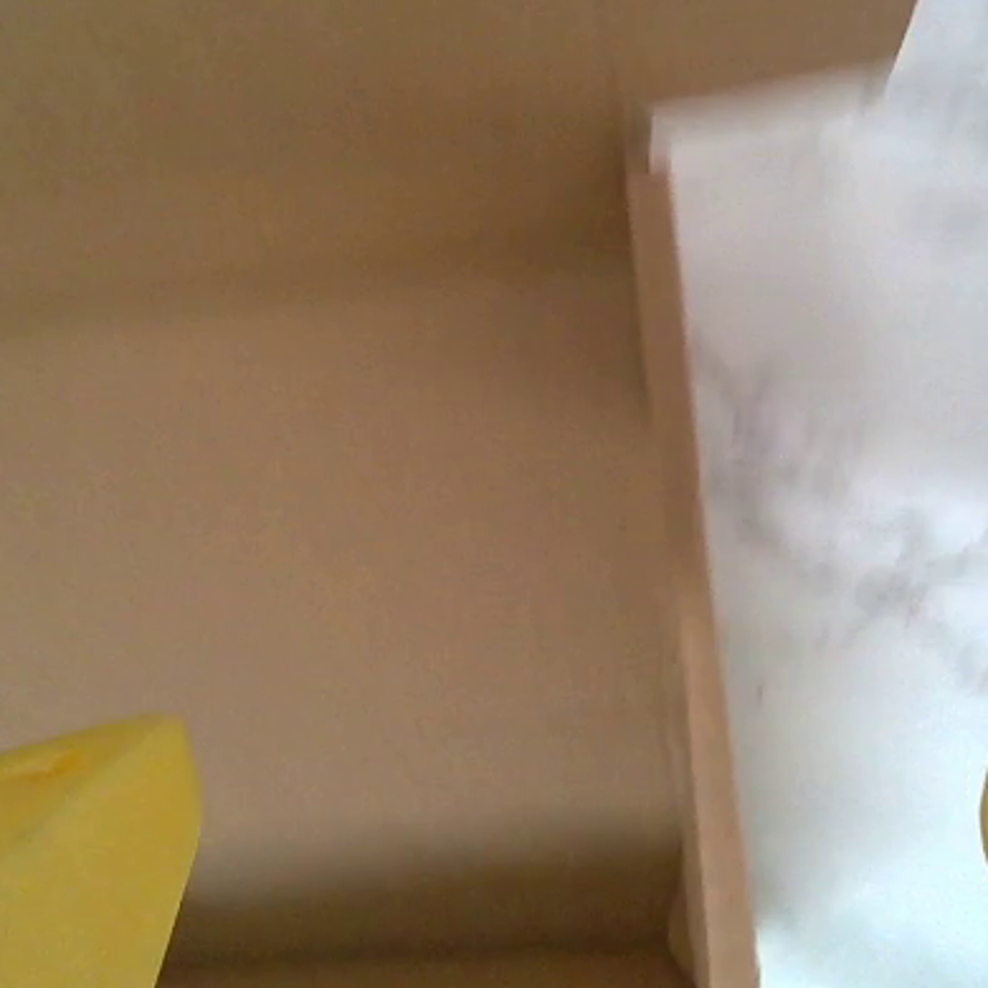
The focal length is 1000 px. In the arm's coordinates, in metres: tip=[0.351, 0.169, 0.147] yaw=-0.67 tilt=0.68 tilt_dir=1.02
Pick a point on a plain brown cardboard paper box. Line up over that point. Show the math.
Plain brown cardboard paper box: at (216, 361)
Going straight down, the gripper lands at: (652, 695)
Offset right in the image ≈ -0.107 m
Offset up in the image ≈ 0.080 m
Image right, in the arm's axes = (cos(yaw), sin(yaw)) = (cos(-0.67), sin(-0.67)) = (0.784, -0.621)
Image up, in the arm's axes = (-sin(yaw), cos(yaw)) = (0.621, 0.784)
Move = offset right × image right + offset up × image up = -0.107 × (0.784, -0.621) + 0.080 × (0.621, 0.784) = (-0.034, 0.129) m
New position = tip + move = (0.351, 0.169) + (-0.034, 0.129) = (0.317, 0.298) m
Length of the move = √((-0.034)² + 0.129²) = 0.133 m
Lined up to begin with (within 0.02 m)? 0.133 ≥ 0.02, so no
